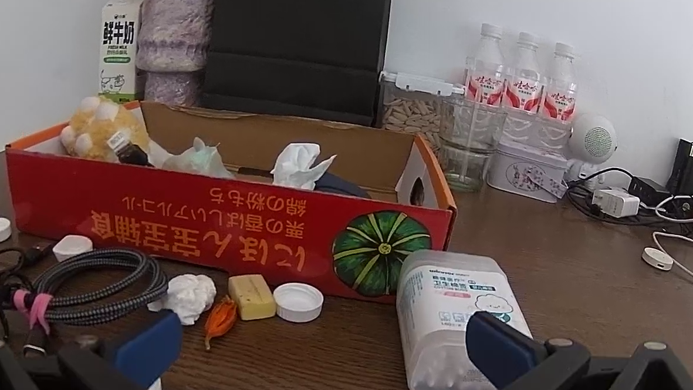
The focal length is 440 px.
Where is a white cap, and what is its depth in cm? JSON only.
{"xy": [300, 301], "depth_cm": 25.3}
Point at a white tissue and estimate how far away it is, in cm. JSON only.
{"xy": [189, 296], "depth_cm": 23.0}
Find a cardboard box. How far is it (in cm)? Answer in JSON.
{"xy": [339, 243], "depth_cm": 26.0}
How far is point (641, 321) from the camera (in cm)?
28.0
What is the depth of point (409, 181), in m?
0.421
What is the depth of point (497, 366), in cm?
10.3
